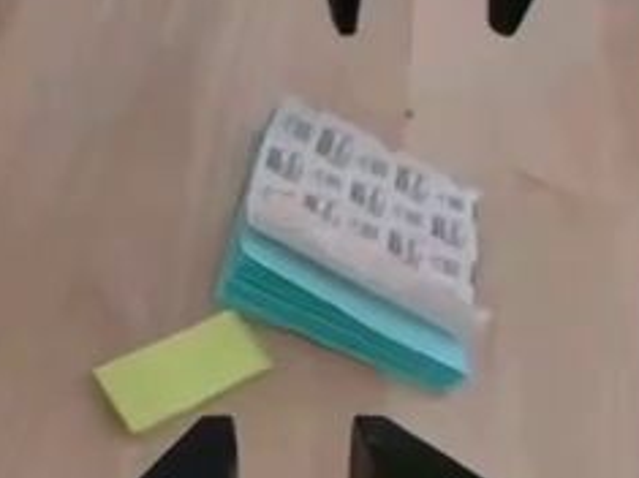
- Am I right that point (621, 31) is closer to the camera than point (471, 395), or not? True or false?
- False.
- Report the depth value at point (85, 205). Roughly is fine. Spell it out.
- Twenty-five centimetres.
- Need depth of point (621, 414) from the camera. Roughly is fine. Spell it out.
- Twenty-nine centimetres.
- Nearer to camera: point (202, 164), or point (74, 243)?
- Point (74, 243).
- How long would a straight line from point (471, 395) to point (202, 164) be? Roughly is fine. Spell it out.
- Eleven centimetres.
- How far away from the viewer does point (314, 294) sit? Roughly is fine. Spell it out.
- Twenty-four centimetres.
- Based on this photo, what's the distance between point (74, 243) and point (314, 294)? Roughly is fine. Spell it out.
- Seven centimetres.
